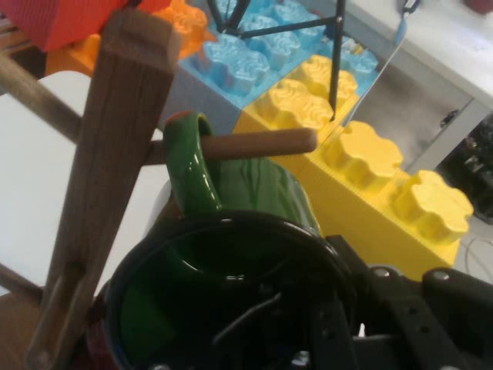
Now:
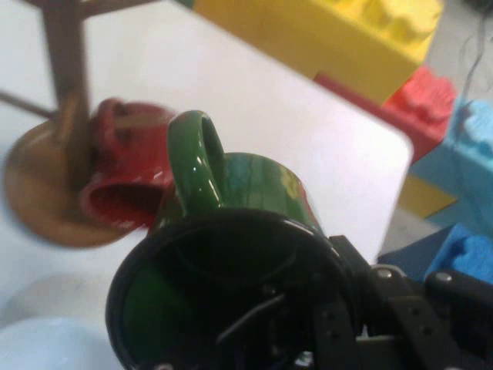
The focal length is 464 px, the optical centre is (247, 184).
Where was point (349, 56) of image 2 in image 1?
[371, 246]
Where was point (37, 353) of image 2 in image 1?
out of view
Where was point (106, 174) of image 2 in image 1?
out of view
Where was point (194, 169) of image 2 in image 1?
moved
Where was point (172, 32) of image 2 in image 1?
hidden
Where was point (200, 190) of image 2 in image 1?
moved
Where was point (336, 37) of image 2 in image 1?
[358, 224]
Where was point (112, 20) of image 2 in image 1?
hidden
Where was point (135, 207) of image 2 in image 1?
out of view
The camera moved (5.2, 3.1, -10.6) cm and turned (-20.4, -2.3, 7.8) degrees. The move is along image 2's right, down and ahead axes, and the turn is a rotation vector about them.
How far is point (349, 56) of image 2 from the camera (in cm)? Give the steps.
Match in image 1: (371, 246)
Lens distortion: small
Corrected for the turn = (371, 246) rotated by (20.4, 2.3, -7.8) degrees = (390, 59)
Parallax in x = 390 - 349 = 41 px
Pixels from centre = 390 - 247 = 143 px
Depth = (focal length × move right - pixels from centre × move ahead) / parallax = (464 × 5.2 - 143 × (-10.6)) / 41 = (2412.8 - (-1515.8)) / 41 = 3928.6 / 41 = 95.8 cm
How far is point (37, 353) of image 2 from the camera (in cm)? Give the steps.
Match in image 1: out of view, so can't triangulate
Depth by eye ≈ 40.7 cm
